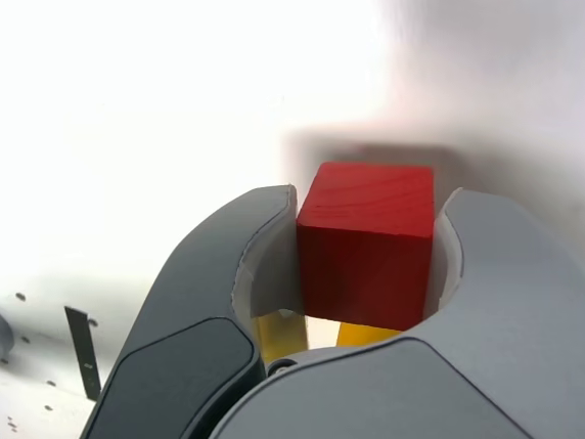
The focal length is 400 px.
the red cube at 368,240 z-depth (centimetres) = 11.2
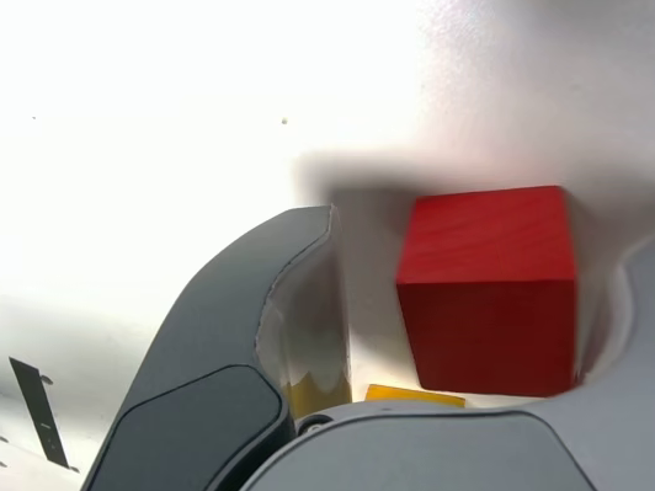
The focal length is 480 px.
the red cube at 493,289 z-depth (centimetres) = 10.8
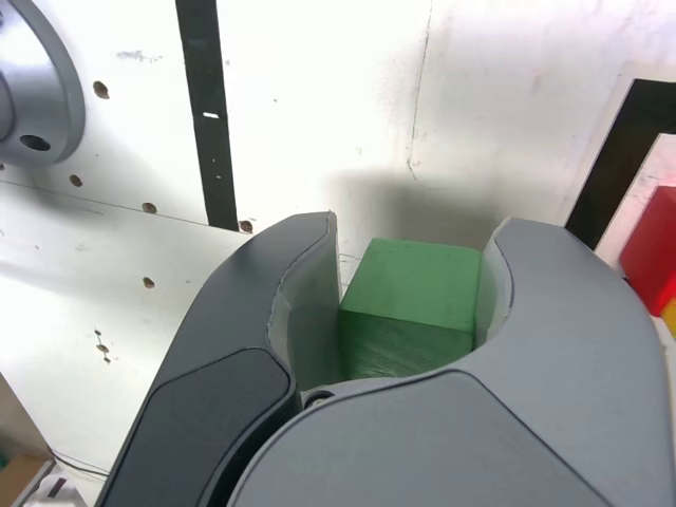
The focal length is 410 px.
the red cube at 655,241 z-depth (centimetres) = 16.8
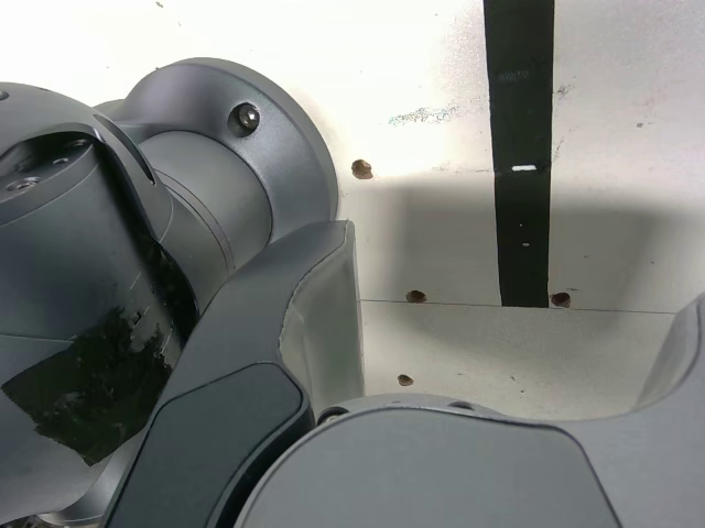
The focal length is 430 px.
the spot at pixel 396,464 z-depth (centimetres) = 5.4
